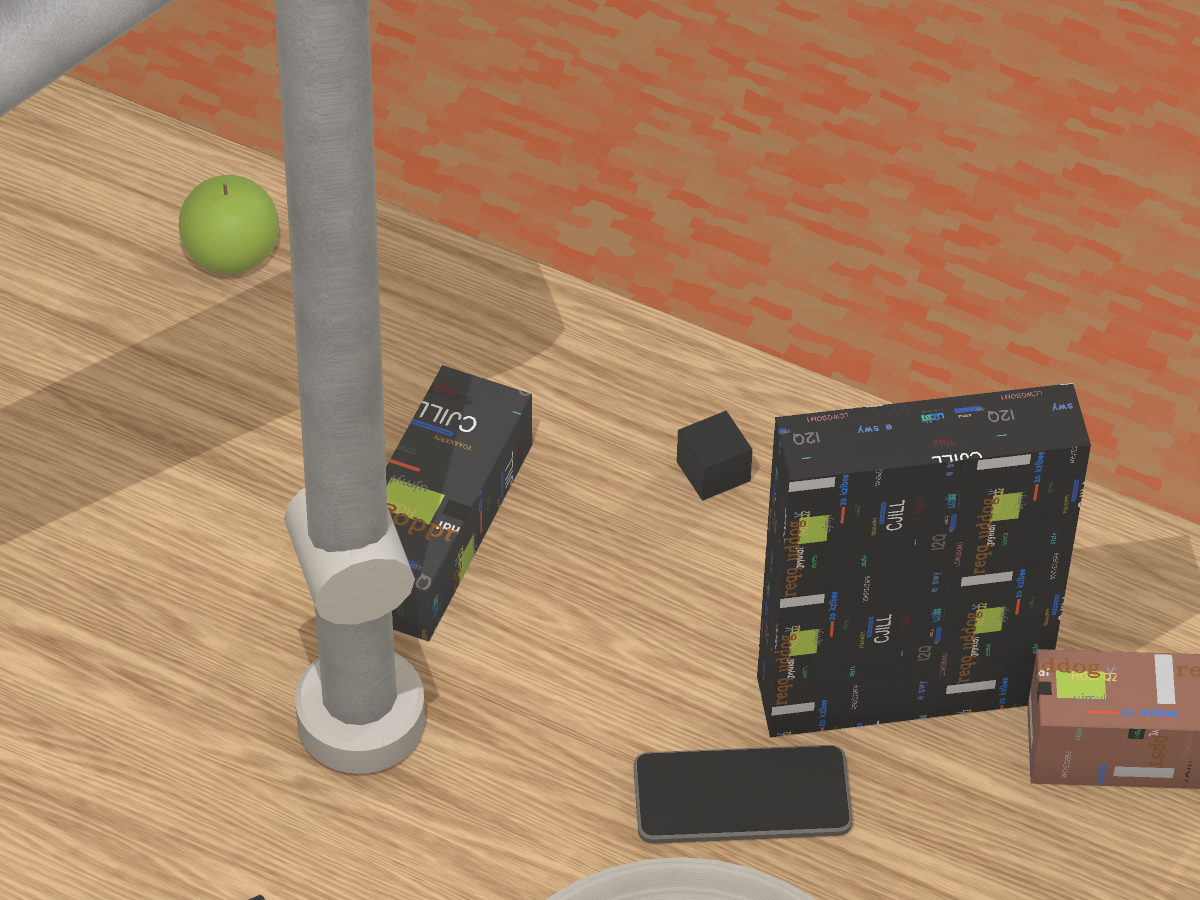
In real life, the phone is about 0.14 m long.
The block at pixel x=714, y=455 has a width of 0.05 m.
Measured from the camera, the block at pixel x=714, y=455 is 2.72 m away.
